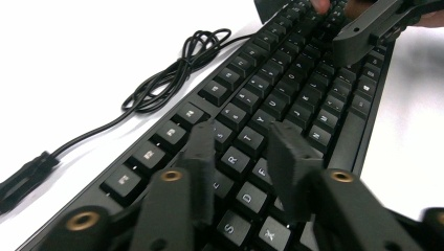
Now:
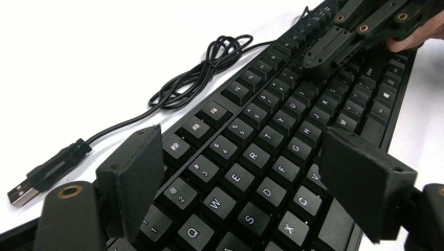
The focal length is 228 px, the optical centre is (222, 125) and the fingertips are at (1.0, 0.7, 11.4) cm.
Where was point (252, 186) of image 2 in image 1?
[232, 192]
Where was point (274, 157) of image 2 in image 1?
[254, 159]
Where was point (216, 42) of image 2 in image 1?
[192, 37]
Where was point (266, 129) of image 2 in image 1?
[245, 130]
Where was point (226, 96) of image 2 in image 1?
[203, 97]
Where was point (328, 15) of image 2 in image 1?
[308, 5]
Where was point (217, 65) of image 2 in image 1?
[194, 62]
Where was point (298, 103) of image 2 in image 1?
[278, 100]
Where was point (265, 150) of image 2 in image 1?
[245, 152]
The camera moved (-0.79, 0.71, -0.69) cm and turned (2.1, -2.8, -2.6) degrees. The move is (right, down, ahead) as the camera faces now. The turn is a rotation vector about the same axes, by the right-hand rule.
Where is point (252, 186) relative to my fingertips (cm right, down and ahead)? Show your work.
Same point in image 1: (232, 192)
Lens distortion: small
With the camera's turn undone = (232, 192) rotated by (-2.1, 2.8, 2.6) degrees = (240, 202)
Parallax in y = 202 - 186 = 16 px
Pixels from centre = 202 - 125 = 77 px
Depth = (focal length * move down - pixels from centre * move ahead) / parallax = (228 * 0.71 - 77 * (-0.69)) / 16 = (161.88 - (-53.13)) / 16 = 215.01 / 16 = 13.4 cm
Right of the camera = (x - centre x) * depth / focal length = (252 - 222) * 13.4 / 228 = 1.8 cm
Down from the camera = (y - centre y) * depth / focal length = (186 - 125) * 13.4 / 228 = 3.6 cm
From the fingertips = (right, down, depth) - fingertips = (1.8, 3.6, 13.4) - (1.0, 0.7, 11.4) = (0.8, 2.9, 2.0) cm
Is that point where the fingertips would close? no
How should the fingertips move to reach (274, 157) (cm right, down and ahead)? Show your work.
Same point in image 1: (254, 159)
Lens distortion: small
With the camera's turn undone = (254, 159) rotated by (-2.1, 2.8, 2.6) degrees = (264, 170)
Parallax in y = 170 - 157 = 13 px
Pixels from centre = 170 - 125 = 45 px
Depth = (focal length * move down - pixels from centre * move ahead) / parallax = (228 * 0.71 - 45 * (-0.69)) / 13 = (161.88 - (-31.05)) / 13 = 192.93 / 13 = 14.8 cm
Right of the camera = (x - centre x) * depth / focal length = (274 - 222) * 14.8 / 228 = 3.4 cm
Down from the camera = (y - centre y) * depth / focal length = (157 - 125) * 14.8 / 228 = 2.1 cm
From the fingertips = (right, down, depth) - fingertips = (3.4, 2.1, 14.8) - (1.0, 0.7, 11.4) = (2.4, 1.4, 3.4) cm
Is that point where the fingertips would close? no
